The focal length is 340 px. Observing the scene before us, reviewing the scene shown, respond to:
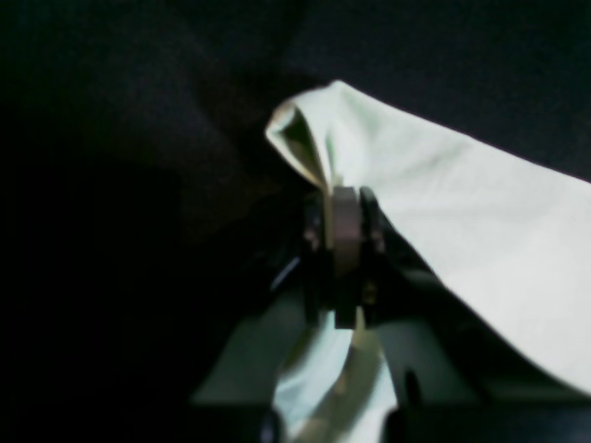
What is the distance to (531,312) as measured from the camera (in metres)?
0.121

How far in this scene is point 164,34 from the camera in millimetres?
113

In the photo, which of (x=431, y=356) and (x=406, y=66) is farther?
(x=406, y=66)

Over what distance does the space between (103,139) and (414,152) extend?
10.3cm

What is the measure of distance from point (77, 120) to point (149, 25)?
38 millimetres

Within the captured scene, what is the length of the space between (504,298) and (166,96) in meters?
0.140

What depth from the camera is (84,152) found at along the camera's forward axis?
0.116 metres

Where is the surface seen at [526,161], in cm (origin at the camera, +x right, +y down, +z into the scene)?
(8.6, -2.3, 11.5)

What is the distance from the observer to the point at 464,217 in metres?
0.117

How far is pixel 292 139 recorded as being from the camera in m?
0.112

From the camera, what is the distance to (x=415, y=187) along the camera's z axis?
11.6 cm

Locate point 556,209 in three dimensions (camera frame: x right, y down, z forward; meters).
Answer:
(0.102, -0.005, 0.118)

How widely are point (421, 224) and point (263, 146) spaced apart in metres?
0.062

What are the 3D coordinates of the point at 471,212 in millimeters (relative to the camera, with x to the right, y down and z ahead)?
(65, -3, 117)

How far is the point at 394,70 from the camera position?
0.370ft

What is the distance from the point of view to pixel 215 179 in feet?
0.381

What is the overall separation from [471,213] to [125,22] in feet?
0.435

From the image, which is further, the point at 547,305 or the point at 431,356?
the point at 547,305

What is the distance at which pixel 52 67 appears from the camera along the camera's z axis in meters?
0.115

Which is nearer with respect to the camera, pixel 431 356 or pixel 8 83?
pixel 431 356

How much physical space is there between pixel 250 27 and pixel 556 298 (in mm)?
152
